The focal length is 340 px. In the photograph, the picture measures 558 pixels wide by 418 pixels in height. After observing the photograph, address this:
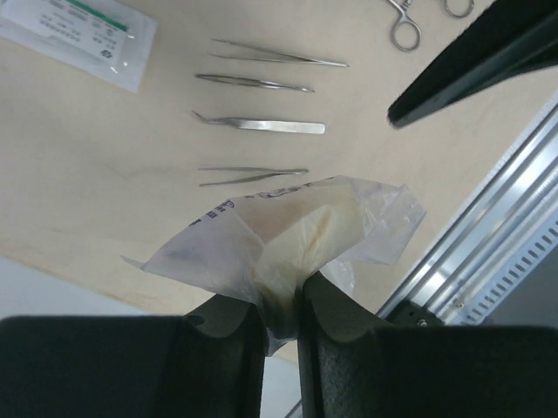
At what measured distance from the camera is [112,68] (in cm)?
27.0

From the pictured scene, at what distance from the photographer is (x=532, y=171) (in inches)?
14.31

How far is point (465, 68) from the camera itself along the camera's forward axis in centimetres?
6.7

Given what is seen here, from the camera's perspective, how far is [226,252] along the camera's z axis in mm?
95

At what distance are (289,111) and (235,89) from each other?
5.1 centimetres

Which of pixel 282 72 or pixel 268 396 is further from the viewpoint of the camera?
pixel 268 396

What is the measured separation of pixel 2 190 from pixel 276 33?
0.897 feet

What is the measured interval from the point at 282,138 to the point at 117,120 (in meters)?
0.14

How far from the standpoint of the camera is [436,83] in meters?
0.07

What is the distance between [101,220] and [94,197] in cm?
2.4

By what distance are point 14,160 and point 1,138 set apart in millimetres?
20

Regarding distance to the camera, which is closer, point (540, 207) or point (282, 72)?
point (282, 72)

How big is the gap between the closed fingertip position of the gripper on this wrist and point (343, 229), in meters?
0.05

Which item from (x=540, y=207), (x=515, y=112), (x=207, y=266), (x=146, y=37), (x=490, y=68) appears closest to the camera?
(x=490, y=68)

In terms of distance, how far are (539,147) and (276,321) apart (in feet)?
1.26

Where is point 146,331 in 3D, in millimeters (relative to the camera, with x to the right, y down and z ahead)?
(-14, 12, 33)

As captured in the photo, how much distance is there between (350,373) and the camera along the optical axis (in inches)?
1.81

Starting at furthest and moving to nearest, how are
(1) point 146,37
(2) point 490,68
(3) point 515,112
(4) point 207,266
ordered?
(3) point 515,112 > (1) point 146,37 > (4) point 207,266 > (2) point 490,68

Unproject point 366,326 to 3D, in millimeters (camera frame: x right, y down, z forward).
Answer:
(17, 24, 72)

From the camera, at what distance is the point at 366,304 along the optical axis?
0.40 m

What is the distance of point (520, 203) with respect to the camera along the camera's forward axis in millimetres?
377

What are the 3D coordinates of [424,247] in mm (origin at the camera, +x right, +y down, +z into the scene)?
(157, 41, 382)

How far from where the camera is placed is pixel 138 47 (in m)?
0.27

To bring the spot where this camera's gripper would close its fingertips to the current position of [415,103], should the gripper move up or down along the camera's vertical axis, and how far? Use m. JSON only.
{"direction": "up", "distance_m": 0.045}

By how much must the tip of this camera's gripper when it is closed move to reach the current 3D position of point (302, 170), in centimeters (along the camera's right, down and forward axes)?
(1.9, -6.0, 17.8)

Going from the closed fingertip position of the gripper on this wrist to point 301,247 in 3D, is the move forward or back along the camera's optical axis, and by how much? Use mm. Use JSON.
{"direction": "back", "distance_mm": 49}
